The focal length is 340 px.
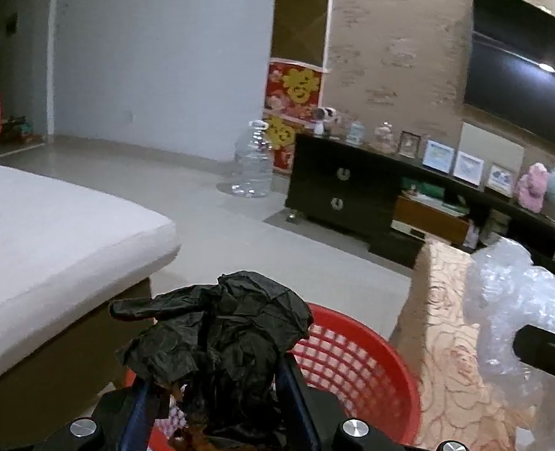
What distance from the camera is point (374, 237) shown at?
5.008 ft

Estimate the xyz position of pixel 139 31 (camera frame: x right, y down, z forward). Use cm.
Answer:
(-95.9, -154.0, 219.7)

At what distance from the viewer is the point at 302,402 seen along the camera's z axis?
85 mm

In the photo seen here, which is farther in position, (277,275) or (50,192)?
(277,275)

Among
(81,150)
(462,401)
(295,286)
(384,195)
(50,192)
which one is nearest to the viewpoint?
(462,401)

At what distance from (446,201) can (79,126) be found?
3.031 meters

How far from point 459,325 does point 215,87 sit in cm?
208.8

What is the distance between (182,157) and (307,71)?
1.093 meters

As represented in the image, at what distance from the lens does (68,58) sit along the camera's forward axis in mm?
2587

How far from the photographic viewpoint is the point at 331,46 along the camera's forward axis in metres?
1.734

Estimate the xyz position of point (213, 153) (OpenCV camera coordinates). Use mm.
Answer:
(-425, -498, 2300)

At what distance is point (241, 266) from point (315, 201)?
1.693 ft

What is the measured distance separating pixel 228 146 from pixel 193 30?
0.870 metres

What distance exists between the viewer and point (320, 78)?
1.808 metres

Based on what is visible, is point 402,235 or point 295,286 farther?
point 402,235

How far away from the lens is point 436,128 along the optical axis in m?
1.646

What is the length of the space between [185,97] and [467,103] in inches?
69.80

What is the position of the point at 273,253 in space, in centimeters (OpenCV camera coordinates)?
(-1.7, 11.4, 138.8)

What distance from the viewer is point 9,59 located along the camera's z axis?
9.441 feet

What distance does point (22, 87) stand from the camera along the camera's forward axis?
9.564 feet

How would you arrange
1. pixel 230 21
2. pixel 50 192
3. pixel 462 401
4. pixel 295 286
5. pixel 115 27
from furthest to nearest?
1. pixel 115 27
2. pixel 230 21
3. pixel 295 286
4. pixel 50 192
5. pixel 462 401

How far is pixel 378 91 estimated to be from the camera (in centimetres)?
172.1

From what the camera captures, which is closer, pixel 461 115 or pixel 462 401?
pixel 462 401
